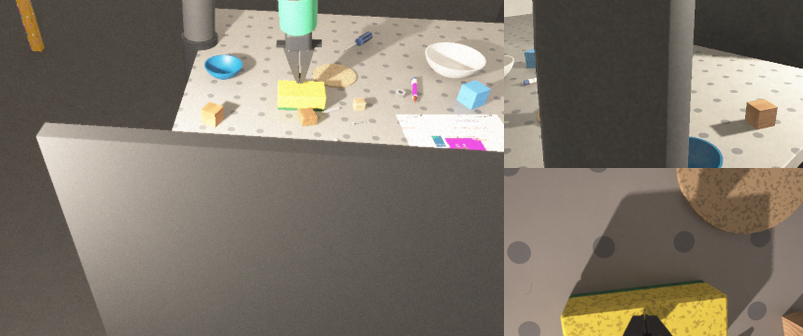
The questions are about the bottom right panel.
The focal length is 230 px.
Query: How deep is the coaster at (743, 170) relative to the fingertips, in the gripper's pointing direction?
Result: about 0.058 metres
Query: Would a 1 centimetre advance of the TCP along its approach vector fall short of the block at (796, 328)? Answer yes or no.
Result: yes
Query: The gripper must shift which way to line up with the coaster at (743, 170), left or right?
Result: right
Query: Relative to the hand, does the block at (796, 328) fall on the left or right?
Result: right
